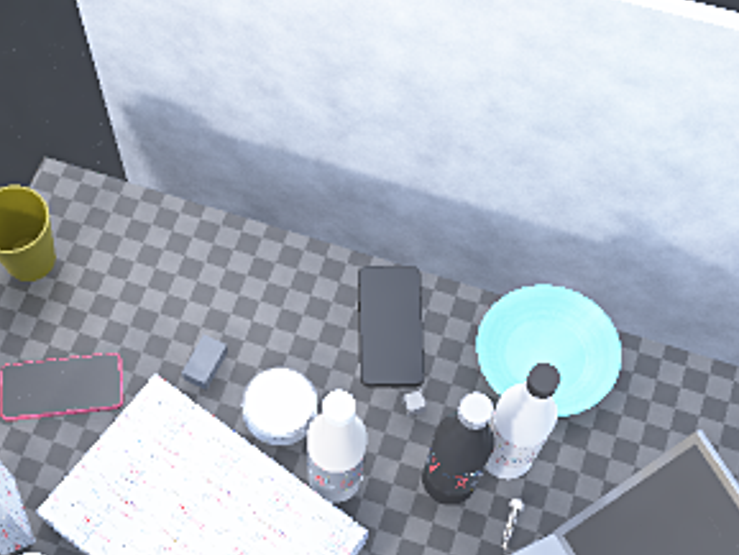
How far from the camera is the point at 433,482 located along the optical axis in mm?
1220

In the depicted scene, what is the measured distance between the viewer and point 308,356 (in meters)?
1.334

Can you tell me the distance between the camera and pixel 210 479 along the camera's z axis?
1.207m

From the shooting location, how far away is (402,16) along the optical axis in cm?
127.7

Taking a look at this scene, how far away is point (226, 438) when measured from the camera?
1228 mm

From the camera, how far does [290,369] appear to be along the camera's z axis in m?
1.290

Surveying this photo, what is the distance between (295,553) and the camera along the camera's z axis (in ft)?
3.857
